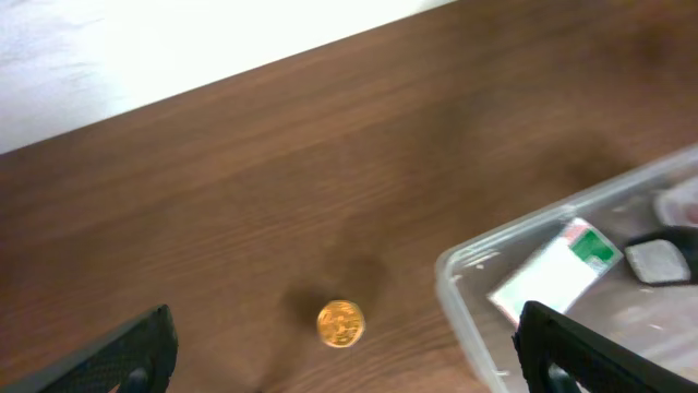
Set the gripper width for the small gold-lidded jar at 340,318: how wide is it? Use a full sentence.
Measured across, the small gold-lidded jar at 340,318 comes to 42 millimetres.
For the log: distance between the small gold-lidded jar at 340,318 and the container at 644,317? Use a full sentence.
A straight line from the small gold-lidded jar at 340,318 to the container at 644,317 would be 300 millimetres long.
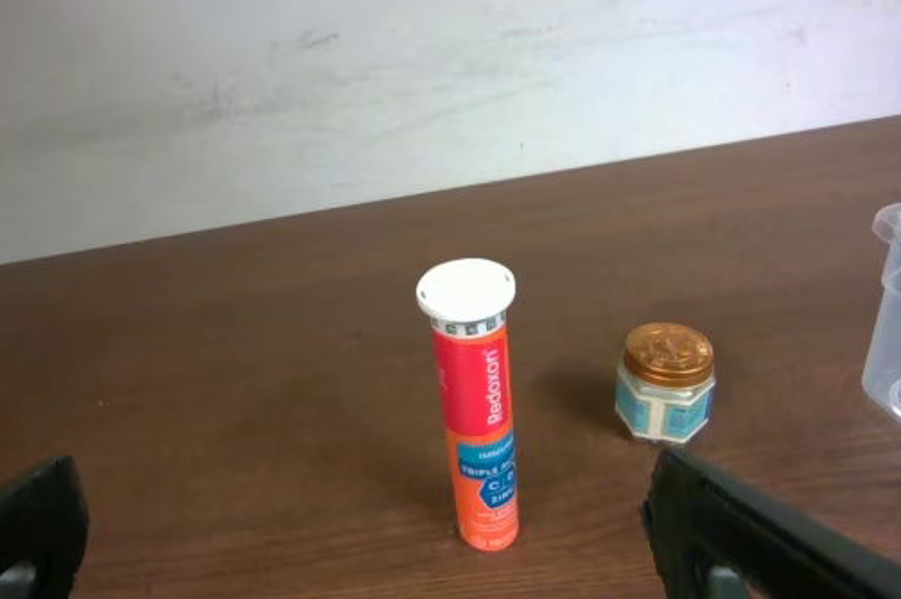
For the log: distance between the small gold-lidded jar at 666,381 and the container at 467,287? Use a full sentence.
A straight line from the small gold-lidded jar at 666,381 to the container at 467,287 would be 136 millimetres long.
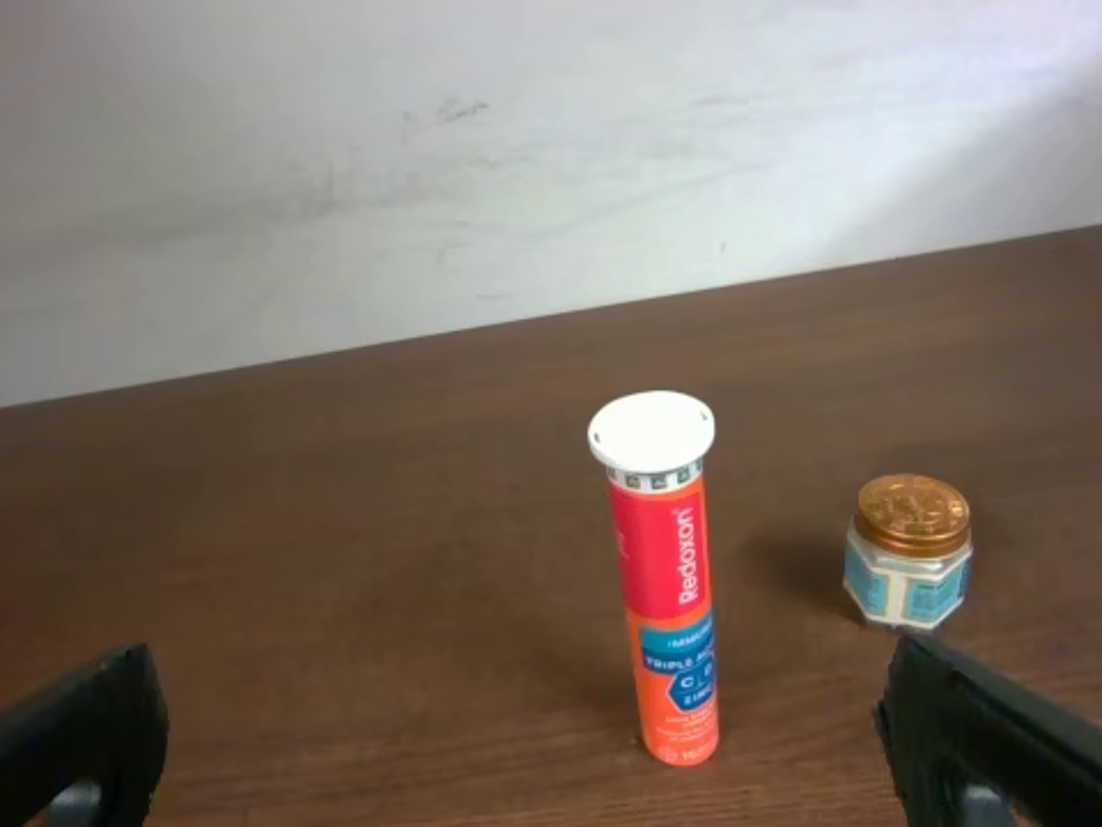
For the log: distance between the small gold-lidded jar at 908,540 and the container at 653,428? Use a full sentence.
A straight line from the small gold-lidded jar at 908,540 to the container at 653,428 would be 134 millimetres long.
